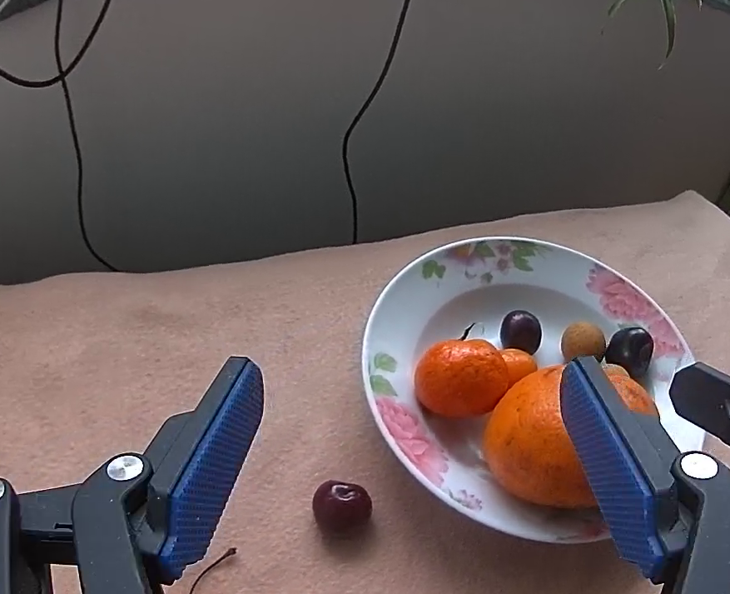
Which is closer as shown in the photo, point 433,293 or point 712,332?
point 433,293

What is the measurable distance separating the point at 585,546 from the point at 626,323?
0.432 feet

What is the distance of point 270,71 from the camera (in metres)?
0.36

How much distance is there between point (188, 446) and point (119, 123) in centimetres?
33.8

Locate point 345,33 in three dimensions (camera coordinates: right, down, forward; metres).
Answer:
(-0.018, -0.199, 0.353)

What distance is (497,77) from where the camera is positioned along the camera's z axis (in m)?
0.42

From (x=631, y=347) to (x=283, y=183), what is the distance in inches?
12.19

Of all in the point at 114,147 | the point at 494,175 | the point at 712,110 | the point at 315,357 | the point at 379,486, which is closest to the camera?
the point at 379,486

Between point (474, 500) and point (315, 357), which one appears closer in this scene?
point (474, 500)

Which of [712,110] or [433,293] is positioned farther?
[712,110]

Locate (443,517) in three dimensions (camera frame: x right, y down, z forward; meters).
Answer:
(0.032, 0.098, 0.210)

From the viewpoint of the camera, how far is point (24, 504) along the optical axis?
7.2 cm

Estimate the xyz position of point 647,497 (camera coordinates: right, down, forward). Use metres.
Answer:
(0.044, 0.034, 0.069)

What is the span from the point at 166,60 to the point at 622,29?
17.11 inches

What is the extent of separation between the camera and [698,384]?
0.423 ft

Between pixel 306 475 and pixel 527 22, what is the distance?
0.40m

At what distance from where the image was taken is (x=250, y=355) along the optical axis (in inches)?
10.20

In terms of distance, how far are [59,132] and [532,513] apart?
1.295ft

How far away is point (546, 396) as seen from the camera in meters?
0.18

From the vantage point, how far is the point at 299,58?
0.36m

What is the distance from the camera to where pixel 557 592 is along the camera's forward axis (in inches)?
7.27

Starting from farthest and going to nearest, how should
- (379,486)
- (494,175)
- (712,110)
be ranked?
(712,110) → (494,175) → (379,486)

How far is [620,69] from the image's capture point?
0.46m
